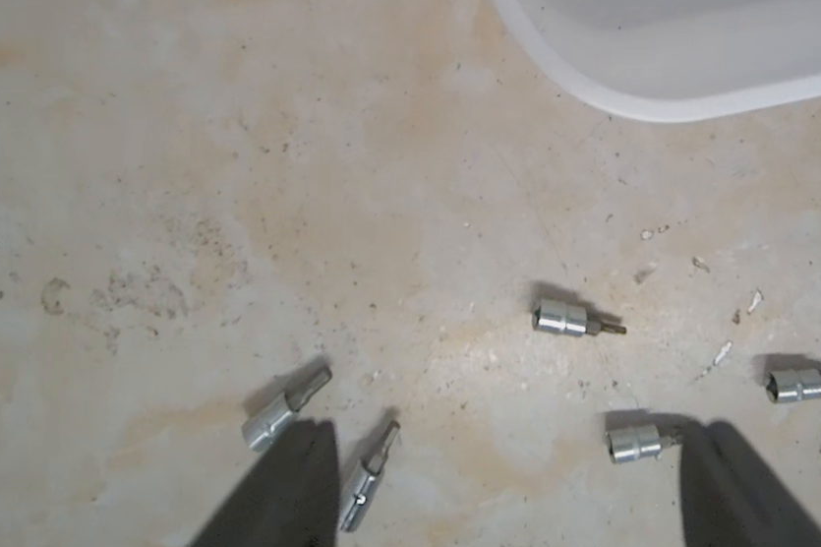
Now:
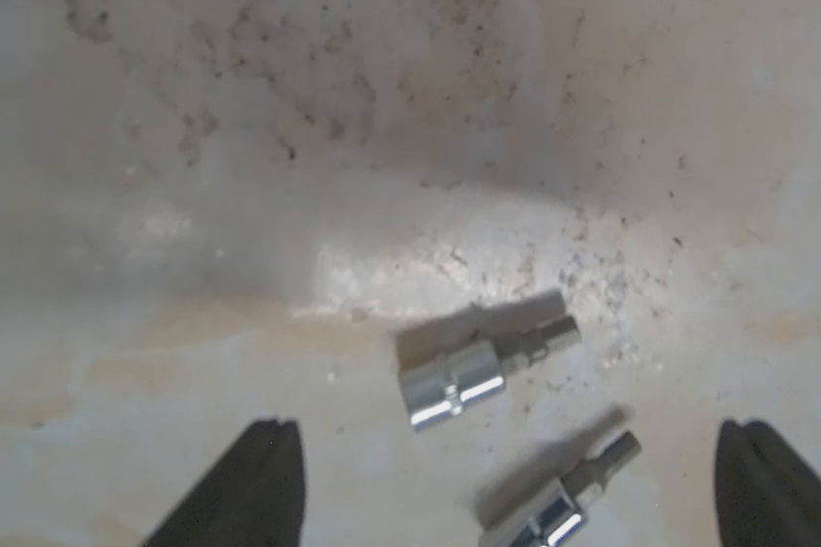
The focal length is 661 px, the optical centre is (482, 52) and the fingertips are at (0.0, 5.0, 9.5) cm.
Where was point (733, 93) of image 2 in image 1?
[362, 220]
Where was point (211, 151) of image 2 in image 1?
[121, 344]
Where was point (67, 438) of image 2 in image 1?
[109, 503]
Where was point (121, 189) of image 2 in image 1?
[90, 374]
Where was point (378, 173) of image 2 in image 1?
[198, 327]
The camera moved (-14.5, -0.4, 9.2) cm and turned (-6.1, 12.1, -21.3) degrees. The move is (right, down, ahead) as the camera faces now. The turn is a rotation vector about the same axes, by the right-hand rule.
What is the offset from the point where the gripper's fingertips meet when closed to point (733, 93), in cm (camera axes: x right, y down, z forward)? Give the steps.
Match in image 1: (362, 220)
Lens distortion: small
With the camera's turn undone = (362, 220) rotated by (6.1, -12.1, 21.3) degrees = (172, 73)
Shift in x = 172 − 733 = -561 px
Pixels from centre = 172 − 482 = -310 px
Depth = (focal length × move right − pixels from centre × move ahead) ÷ shift = (661 × (-14.5) − (-310) × 9.2) ÷ (-561) = (-9584.5 − (-2852)) ÷ (-561) = -6732.5 ÷ (-561) = 12.0 cm
Right of the camera = (x − centre x) × depth ÷ focal length = (733 − 482) × 12.0 ÷ 661 = 4.6 cm
Down from the camera = (y − centre y) × depth ÷ focal length = (93 − 52) × 12.0 ÷ 661 = 0.7 cm
From the fingertips = (right, down, depth) − fingertips = (4.6, 0.7, 12.0) − (0.0, 5.0, 9.5) = (4.6, -4.3, 2.5) cm
Between the fingers? no
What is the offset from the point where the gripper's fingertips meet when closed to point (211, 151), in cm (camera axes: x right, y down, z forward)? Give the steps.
Match in image 1: (121, 344)
Lens distortion: small
With the camera's turn undone = (121, 344) rotated by (6.1, -12.1, 21.3) degrees = (-154, 110)
Shift in x = -154 − 211 = -365 px
Pixels from centre = -154 − 482 = -636 px
Depth = (focal length × move right − pixels from centre × move ahead) ÷ shift = (661 × (-14.5) − (-636) × 9.2) ÷ (-365) = (-9584.5 − (-5851.2)) ÷ (-365) = -3733.3 ÷ (-365) = 10.2 cm
Right of the camera = (x − centre x) × depth ÷ focal length = (211 − 482) × 10.2 ÷ 661 = -4.2 cm
Down from the camera = (y − centre y) × depth ÷ focal length = (151 − 52) × 10.2 ÷ 661 = 1.5 cm
From the fingertips = (right, down, depth) − fingertips = (-4.2, 1.5, 10.2) − (0.0, 5.0, 9.5) = (-4.2, -3.5, 0.7) cm
Between the fingers? no
